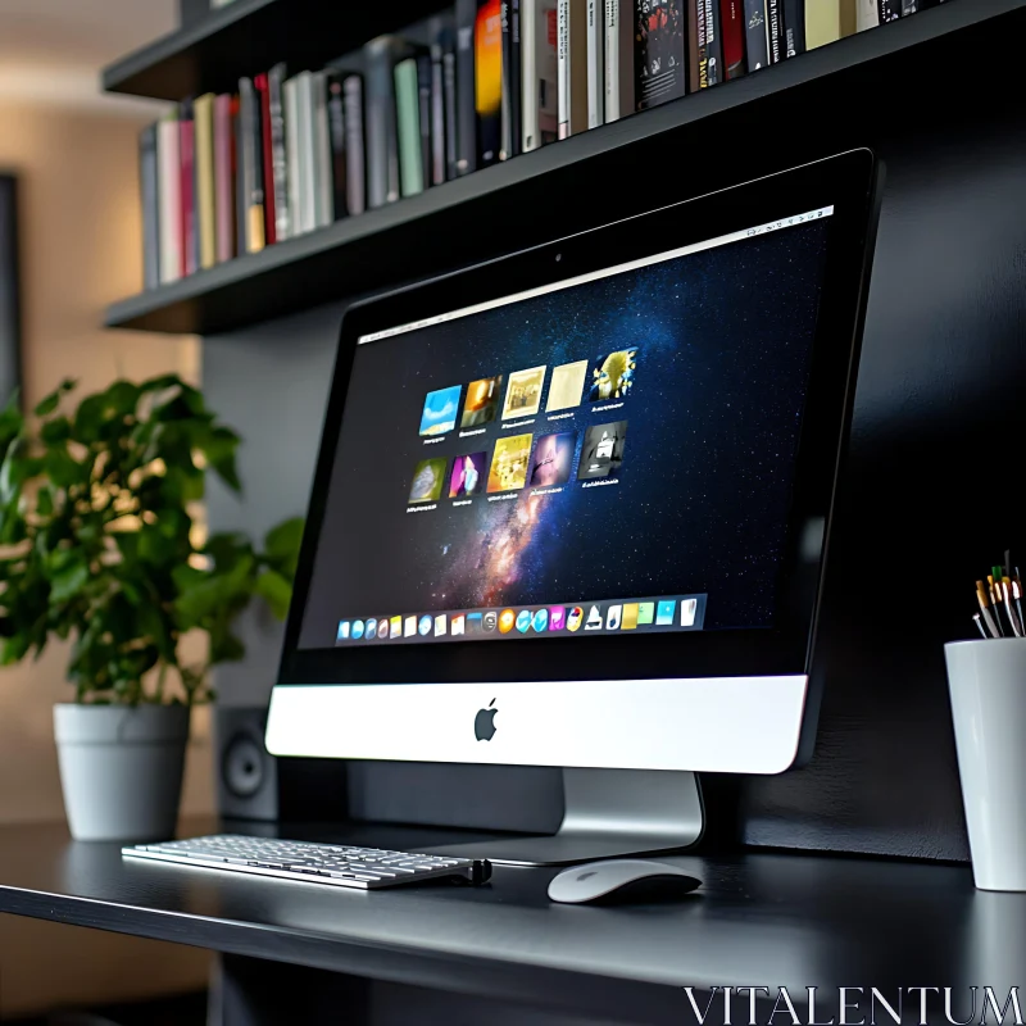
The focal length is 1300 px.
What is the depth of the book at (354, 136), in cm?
155.4
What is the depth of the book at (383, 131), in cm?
151.7
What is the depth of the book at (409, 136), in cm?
148.2
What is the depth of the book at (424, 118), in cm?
146.2
